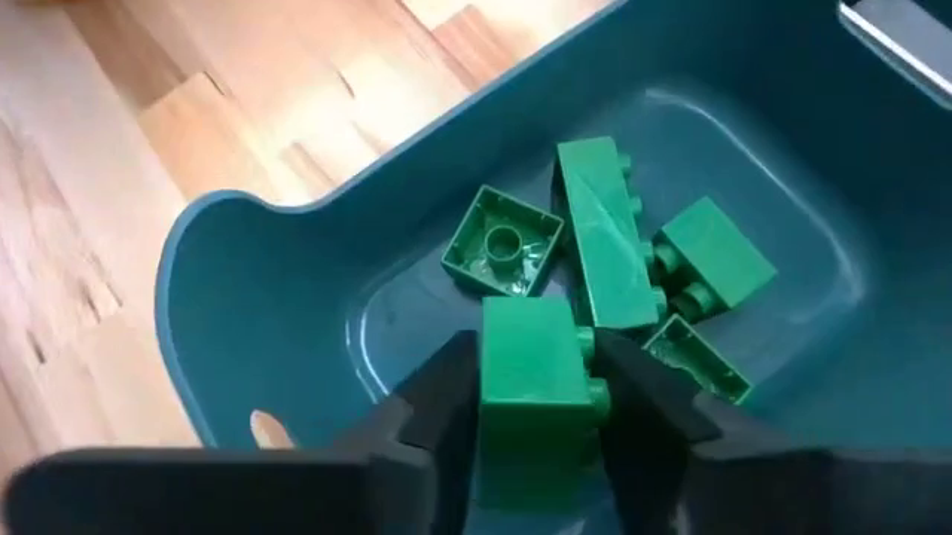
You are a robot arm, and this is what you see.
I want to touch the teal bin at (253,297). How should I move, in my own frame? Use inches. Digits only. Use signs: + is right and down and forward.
-2.9, -0.1, +0.9
